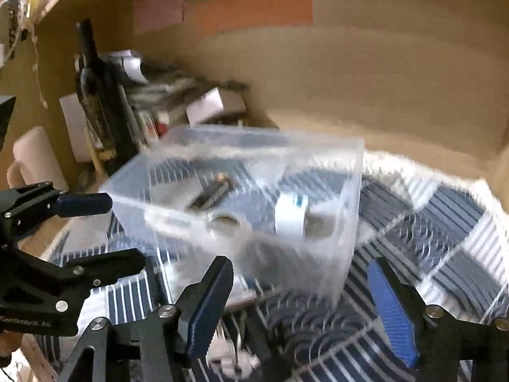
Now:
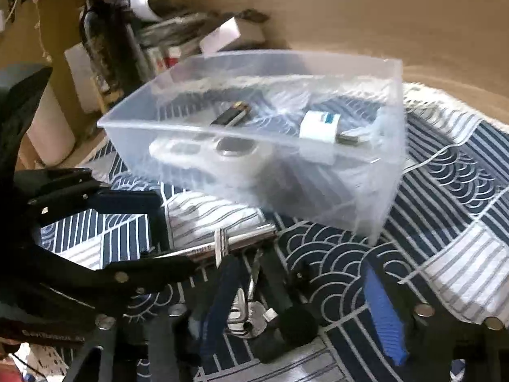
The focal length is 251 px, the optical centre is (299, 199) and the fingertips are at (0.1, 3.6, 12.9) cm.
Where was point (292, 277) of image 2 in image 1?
[271, 335]
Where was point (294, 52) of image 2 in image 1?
[272, 130]
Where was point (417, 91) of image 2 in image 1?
[382, 160]
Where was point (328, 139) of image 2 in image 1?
[298, 219]
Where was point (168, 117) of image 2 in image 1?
[159, 182]
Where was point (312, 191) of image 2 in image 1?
[285, 262]
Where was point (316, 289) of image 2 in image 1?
[289, 343]
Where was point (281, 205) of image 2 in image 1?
[261, 274]
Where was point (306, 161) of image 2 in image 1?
[281, 237]
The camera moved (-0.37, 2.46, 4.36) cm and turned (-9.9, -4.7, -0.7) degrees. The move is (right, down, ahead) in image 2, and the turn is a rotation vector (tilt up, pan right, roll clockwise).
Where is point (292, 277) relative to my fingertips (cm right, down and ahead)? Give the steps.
Match in image 1: (271, 335)
Lens distortion: too large to triangulate
Depth by eye ≈ 13.8 cm
Right of the camera = (x - centre x) × depth / focal length = (292 - 299) × 13.8 / 251 = -0.4 cm
Down from the camera = (y - centre y) × depth / focal length = (277 - 199) × 13.8 / 251 = 4.3 cm
From the fingertips = (right, down, depth) - fingertips = (-0.4, 4.3, 13.8) - (0.1, 3.6, 12.9) = (-0.5, 0.7, 0.9) cm
Would closing now pinch that exact spot? maybe
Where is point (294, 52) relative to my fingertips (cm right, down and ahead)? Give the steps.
Match in image 1: (272, 130)
Lens distortion: too large to triangulate
Depth by eye ≈ 22.9 cm
Right of the camera ≈ -0.5 cm
Down from the camera ≈ -15.3 cm
From the fingertips = (right, down, depth) - fingertips = (-0.5, -15.3, 22.9) - (0.1, 3.6, 12.9) = (-0.6, -18.9, 10.0) cm
Would closing now pinch that exact spot? no
